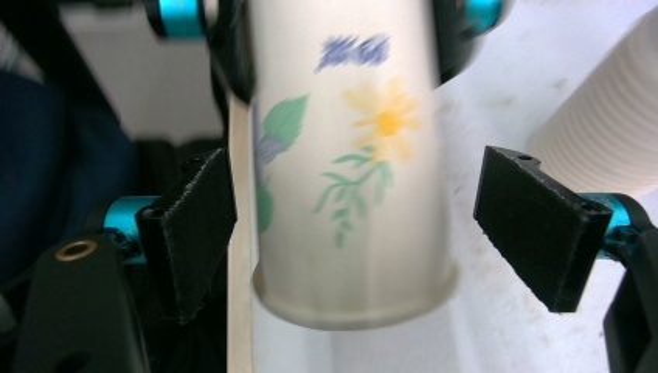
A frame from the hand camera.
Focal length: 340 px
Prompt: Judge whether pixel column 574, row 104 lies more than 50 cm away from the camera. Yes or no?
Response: No

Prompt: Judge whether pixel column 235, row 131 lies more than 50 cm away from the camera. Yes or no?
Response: No

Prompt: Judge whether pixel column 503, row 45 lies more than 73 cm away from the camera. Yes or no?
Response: No

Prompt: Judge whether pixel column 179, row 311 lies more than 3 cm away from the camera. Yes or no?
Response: Yes

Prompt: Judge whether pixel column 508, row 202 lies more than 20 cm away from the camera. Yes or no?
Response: No

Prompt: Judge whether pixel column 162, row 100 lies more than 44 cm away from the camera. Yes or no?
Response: Yes

